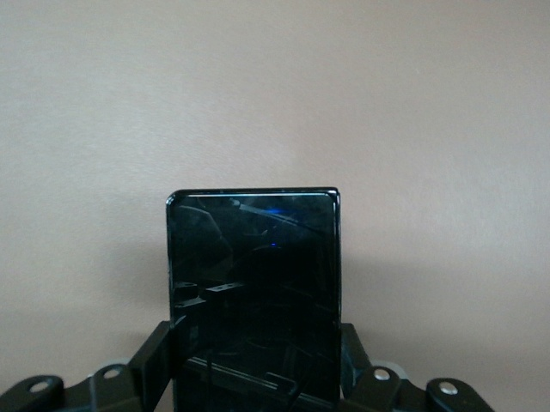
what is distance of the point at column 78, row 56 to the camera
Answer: 6.9 in
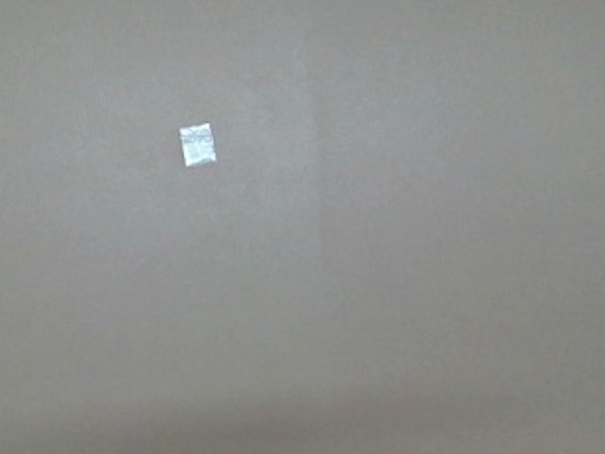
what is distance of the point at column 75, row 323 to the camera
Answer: 23.0 in
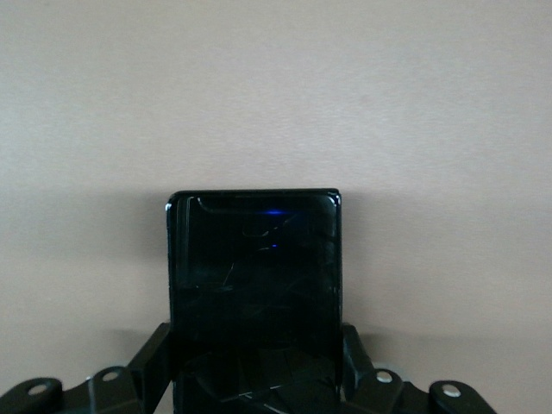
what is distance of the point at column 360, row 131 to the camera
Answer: 5.5 in
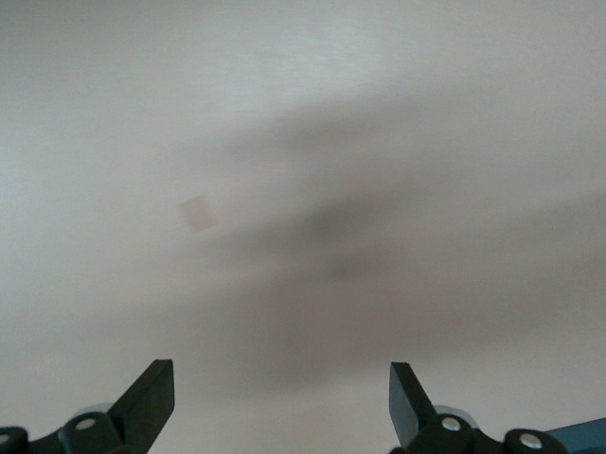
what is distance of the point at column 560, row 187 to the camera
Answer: 12.1 in
